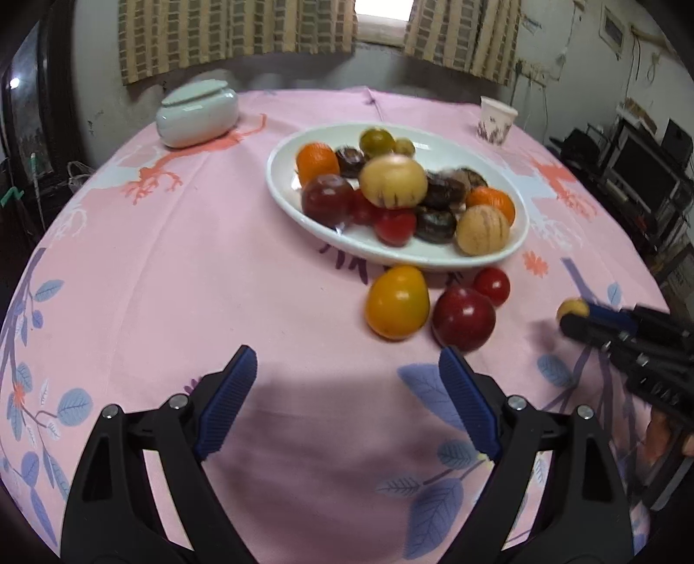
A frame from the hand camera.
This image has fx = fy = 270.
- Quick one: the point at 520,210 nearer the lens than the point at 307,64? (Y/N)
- Y
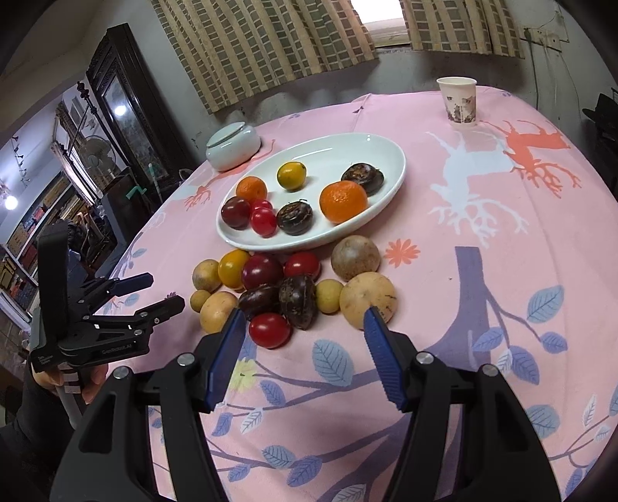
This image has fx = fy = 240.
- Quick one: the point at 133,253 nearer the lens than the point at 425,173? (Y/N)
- N
